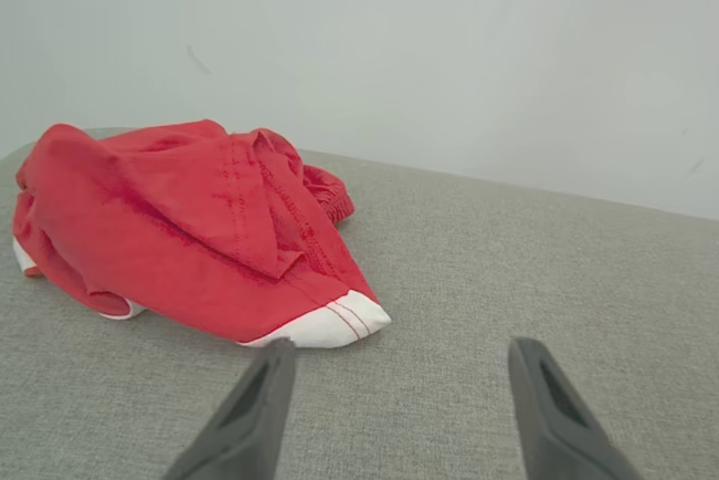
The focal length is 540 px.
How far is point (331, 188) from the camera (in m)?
0.32
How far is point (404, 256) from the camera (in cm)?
31.3
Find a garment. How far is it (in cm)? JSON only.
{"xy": [178, 216], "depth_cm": 23.3}
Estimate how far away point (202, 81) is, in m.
0.57
